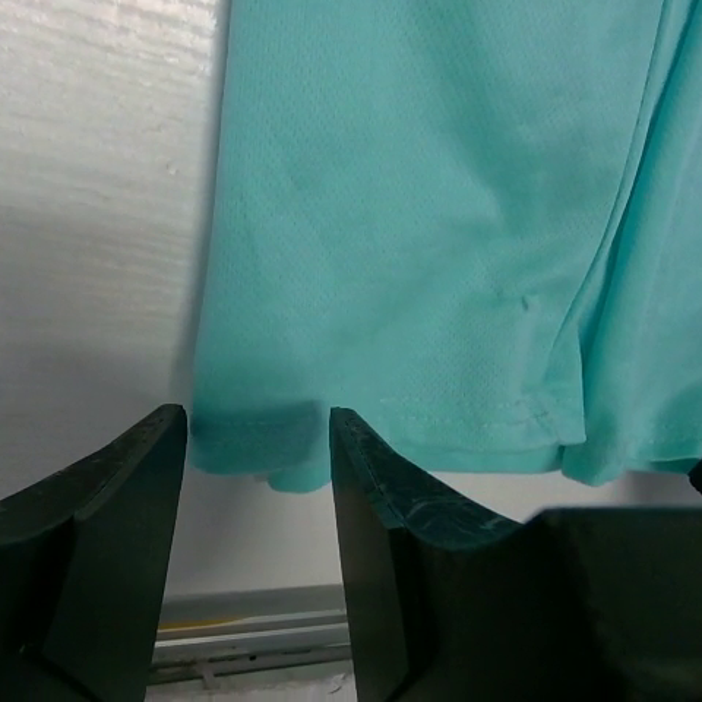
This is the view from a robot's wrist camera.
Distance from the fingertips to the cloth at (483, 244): 9 centimeters.
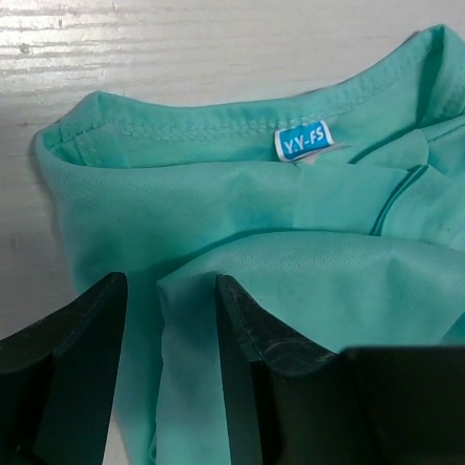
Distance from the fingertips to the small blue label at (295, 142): 8 centimeters.
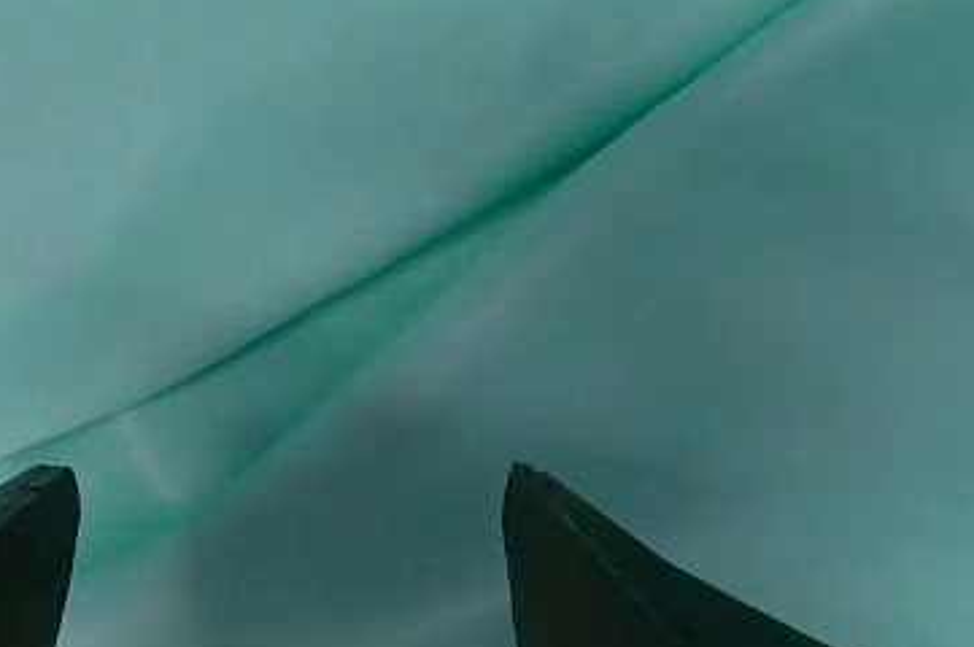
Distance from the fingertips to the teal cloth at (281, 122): 7 centimeters.
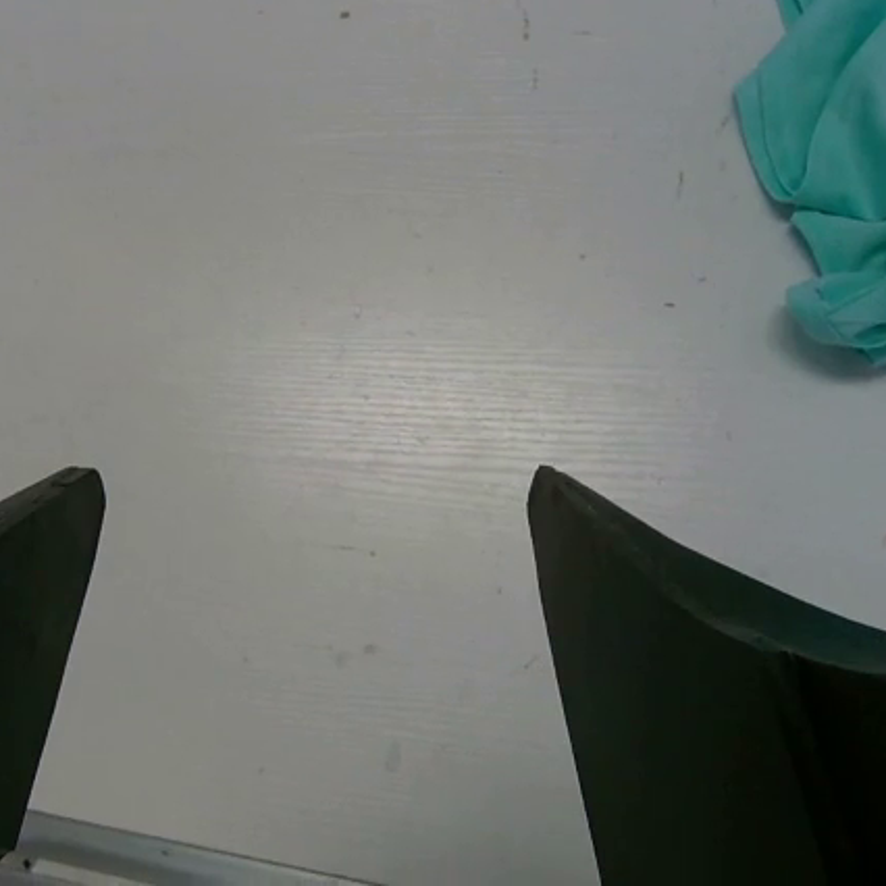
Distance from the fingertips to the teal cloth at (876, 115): 40 centimeters.
